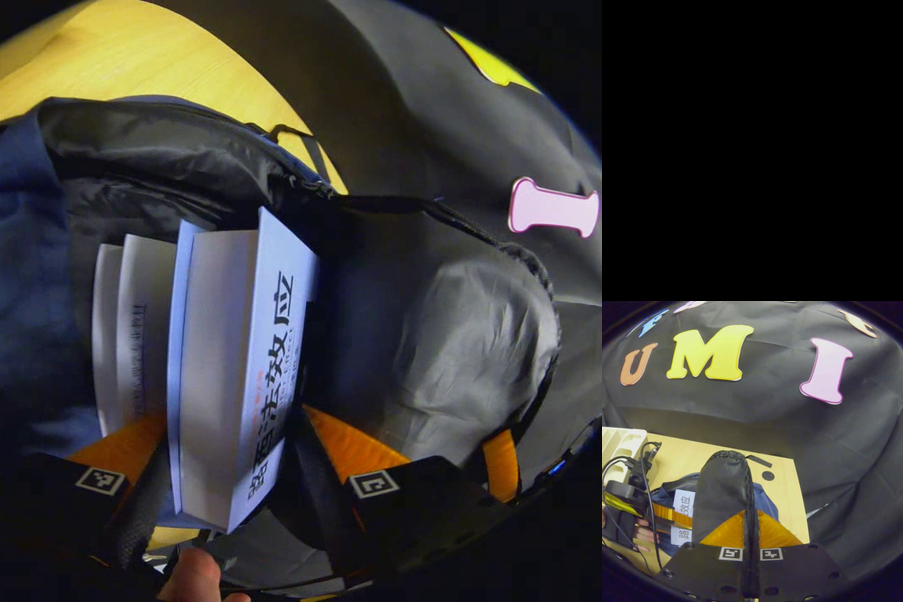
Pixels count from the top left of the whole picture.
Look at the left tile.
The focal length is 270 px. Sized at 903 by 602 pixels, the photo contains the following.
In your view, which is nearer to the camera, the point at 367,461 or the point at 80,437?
the point at 367,461

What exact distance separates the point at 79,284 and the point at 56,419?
3.75 inches

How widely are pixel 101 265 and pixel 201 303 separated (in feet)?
0.262

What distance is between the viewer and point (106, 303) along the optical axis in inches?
4.20

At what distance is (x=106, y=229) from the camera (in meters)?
0.109

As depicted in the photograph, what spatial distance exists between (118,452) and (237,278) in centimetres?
8.3

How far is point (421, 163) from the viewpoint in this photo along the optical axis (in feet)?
1.265

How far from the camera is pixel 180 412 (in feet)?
0.256

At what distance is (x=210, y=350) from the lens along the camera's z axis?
0.075 m

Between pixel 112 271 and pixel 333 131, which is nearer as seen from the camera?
pixel 112 271

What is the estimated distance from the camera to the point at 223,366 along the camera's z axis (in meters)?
0.074

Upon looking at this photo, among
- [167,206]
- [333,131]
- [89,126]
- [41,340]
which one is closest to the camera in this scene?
[89,126]

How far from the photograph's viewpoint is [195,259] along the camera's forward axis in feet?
0.244

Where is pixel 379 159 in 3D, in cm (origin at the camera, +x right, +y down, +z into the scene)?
(16.2, -29.5, 41.8)

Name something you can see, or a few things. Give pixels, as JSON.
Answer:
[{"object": "tabletop", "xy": [112, 59]}]

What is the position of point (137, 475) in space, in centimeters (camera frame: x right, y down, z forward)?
(-4.6, 6.2, 5.3)

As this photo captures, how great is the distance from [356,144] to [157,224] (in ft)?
1.386

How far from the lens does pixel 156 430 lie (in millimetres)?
89
